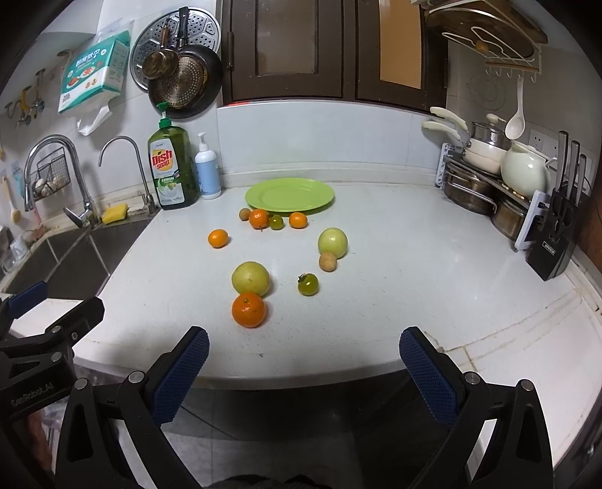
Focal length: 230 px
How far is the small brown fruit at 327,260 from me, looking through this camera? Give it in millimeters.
351 mm or so.
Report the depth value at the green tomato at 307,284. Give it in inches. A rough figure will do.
About 12 in.
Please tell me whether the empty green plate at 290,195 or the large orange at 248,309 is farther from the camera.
The empty green plate is more distant.
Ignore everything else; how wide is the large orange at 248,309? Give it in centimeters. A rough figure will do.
The large orange at 248,309: about 4 cm.
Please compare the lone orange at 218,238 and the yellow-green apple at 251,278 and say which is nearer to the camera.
The yellow-green apple is nearer the lens.
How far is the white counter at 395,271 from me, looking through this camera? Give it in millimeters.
Roughly 361 mm.
